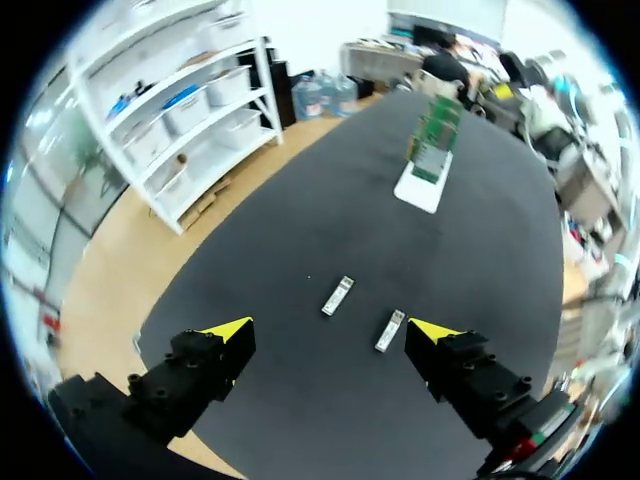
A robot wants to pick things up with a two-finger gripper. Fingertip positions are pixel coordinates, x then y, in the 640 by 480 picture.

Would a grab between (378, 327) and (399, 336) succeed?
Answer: Yes

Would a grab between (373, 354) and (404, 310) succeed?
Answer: Yes

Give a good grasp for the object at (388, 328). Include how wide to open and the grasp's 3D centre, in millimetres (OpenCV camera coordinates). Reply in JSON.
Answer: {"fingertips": [[377, 325], [401, 337]], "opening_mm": 37, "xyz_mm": [76, 111, 246]}

